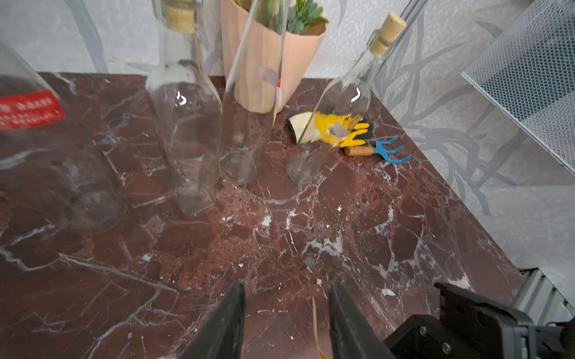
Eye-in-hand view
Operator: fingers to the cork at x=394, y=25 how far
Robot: 25.6 cm
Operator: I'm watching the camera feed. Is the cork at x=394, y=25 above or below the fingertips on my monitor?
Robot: above
